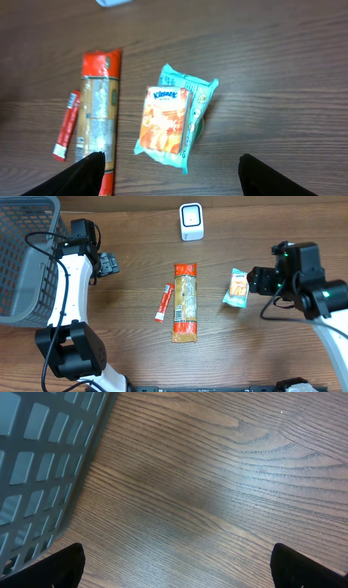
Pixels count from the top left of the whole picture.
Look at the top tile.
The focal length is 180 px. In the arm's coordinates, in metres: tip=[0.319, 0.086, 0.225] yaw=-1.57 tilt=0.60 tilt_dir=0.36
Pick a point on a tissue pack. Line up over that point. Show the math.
Tissue pack: pixel (165, 122)
Where the gripper would land: (199, 136)
Error right in the image ≈ -0.033 m
Error up in the image ≈ 0.019 m
Image right, in the arm's axes = (cos(yaw), sin(yaw)) = (cos(-1.57), sin(-1.57)) = (0.001, -1.000)
Image up, in the arm's axes = (-sin(yaw), cos(yaw)) = (1.000, 0.001)
Move = error right × image right + error up × image up = -0.033 × (0.001, -1.000) + 0.019 × (1.000, 0.001) = (0.019, 0.033) m
New position = tip + move = (0.319, 0.086) + (0.019, 0.033) = (0.338, 0.119) m
Distance to move = √(0.019² + 0.033²) = 0.038 m
Lined up already (within 0.02 m)? 0.038 ≥ 0.02, so no
